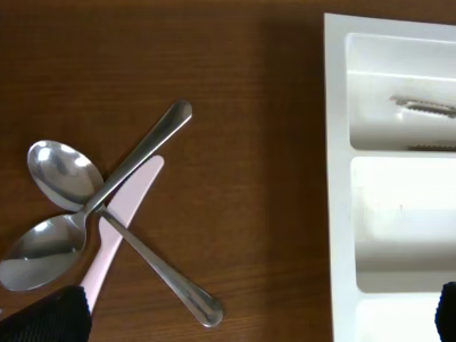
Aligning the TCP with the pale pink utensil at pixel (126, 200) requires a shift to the left.
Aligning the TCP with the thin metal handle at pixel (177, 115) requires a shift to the left.
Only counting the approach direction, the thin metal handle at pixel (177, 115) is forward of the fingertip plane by 23.3 centimetres.
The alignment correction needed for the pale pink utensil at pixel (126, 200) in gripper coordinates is 11.0 centimetres to the left and 7.5 centimetres down.
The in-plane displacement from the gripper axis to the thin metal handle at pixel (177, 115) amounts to 7.5 centimetres to the left and 2.1 centimetres down.
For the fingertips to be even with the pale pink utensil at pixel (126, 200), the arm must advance 18.1 centimetres.
